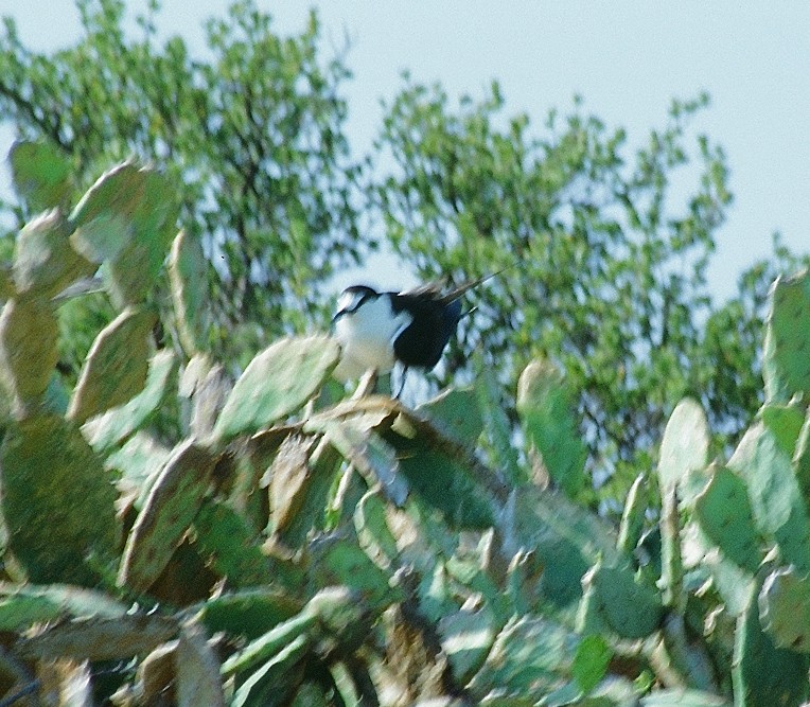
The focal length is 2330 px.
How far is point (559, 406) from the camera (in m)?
4.375
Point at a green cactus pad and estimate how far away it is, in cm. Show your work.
Pixel: (100, 637)
Edge pixels: (15, 648), (178, 629)
Span in pixels = √((178 − 15)² + (648 − 629)²) = 164 px
Physical span ≈ 25.0 cm
Distance = focal length × physical span / span in pixels = 2330 × 25.0 / 164 = 355.2 cm
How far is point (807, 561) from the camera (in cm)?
382.1
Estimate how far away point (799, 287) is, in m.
4.203
